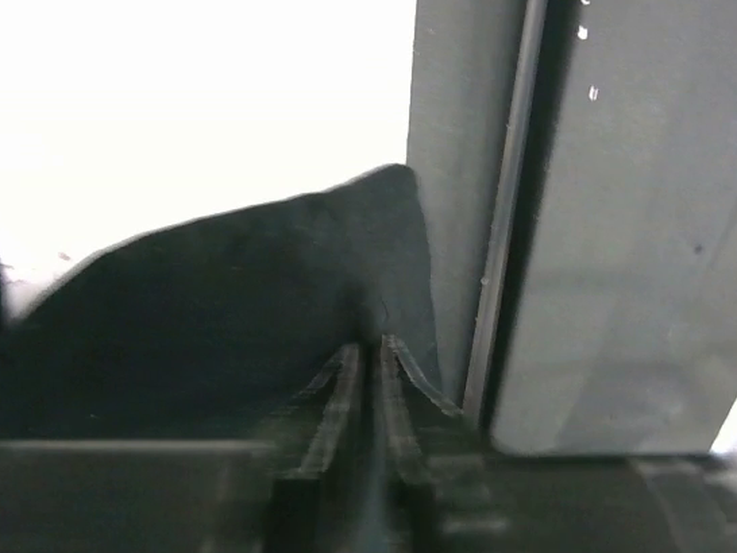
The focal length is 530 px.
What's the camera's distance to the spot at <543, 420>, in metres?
Somewhere near 0.191 m.
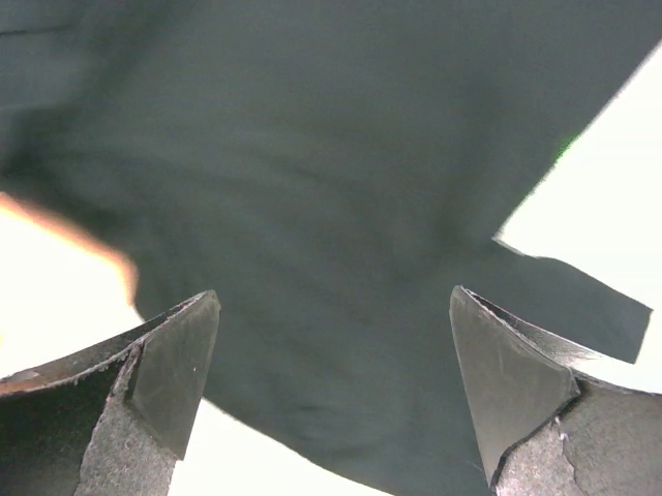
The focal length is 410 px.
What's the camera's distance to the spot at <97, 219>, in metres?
Somewhere near 0.310 m.
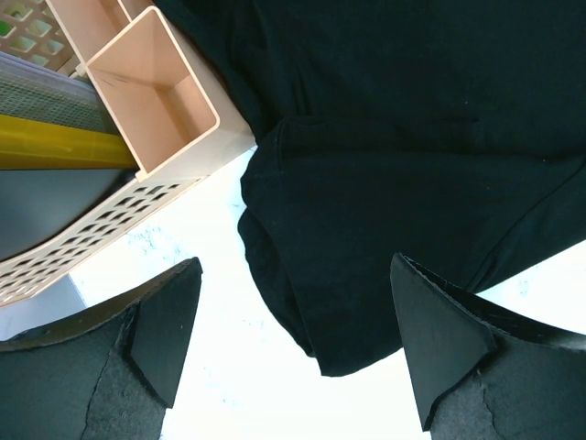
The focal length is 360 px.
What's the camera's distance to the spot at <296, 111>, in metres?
Somewhere near 0.268 m.
